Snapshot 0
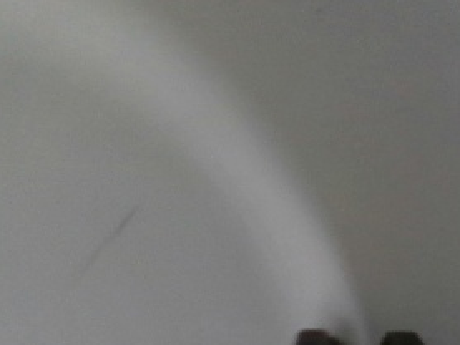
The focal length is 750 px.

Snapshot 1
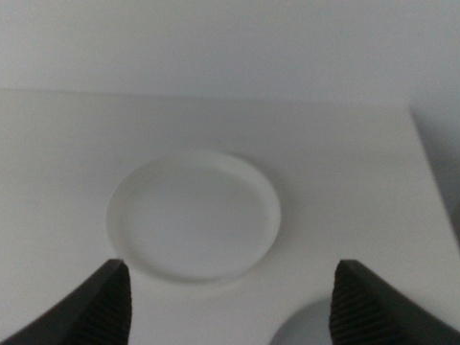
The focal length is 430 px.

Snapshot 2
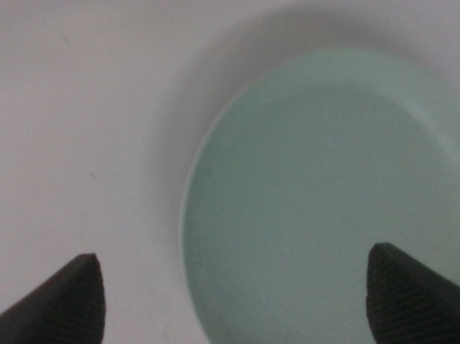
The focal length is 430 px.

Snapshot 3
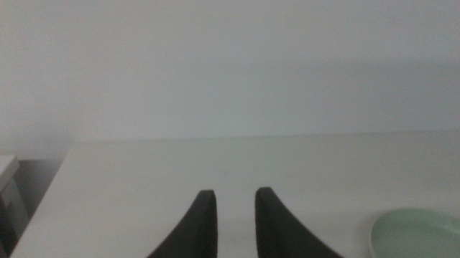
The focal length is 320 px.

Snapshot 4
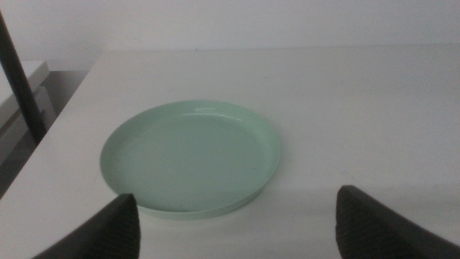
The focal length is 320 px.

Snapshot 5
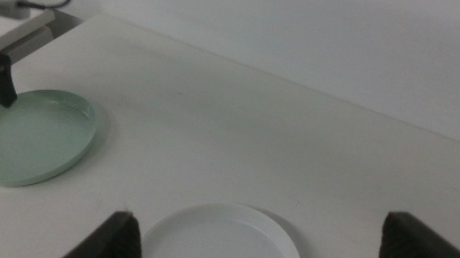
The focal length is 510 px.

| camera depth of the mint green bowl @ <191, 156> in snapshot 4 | 34.5 cm |
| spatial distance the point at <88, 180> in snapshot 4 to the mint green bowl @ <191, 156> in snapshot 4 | 10.3 cm |
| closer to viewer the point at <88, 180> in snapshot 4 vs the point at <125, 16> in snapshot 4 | the point at <88, 180> in snapshot 4 |
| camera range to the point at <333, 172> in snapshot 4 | 32.1 cm |
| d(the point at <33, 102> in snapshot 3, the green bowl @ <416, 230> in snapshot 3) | 65.7 cm |
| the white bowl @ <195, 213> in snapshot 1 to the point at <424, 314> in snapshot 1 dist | 39.1 cm |
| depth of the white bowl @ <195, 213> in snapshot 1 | 47.2 cm |
